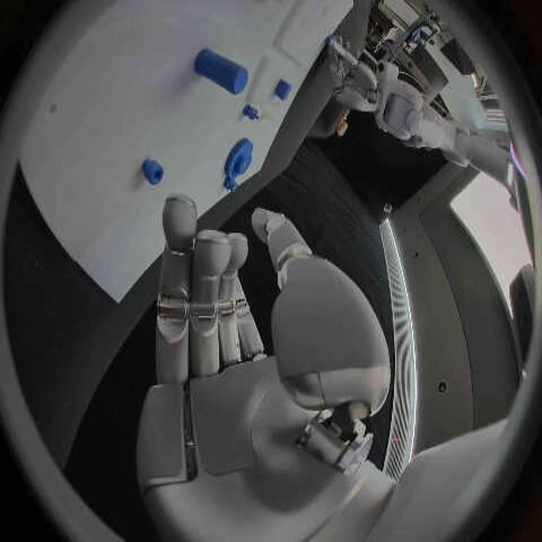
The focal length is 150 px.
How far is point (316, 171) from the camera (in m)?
1.59
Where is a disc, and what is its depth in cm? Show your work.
Pixel: (238, 162)
Edge pixels: (225, 188), (249, 140)
Apparent size = √((249 − 225)² + (188 − 140)²) = 54 px
Actual size ≈ 7.6 cm
Distance = focal length × actual size / apparent size = 150 × 7.6 / 54 = 21.1 cm
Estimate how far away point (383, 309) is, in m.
1.31
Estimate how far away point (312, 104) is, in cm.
36.2
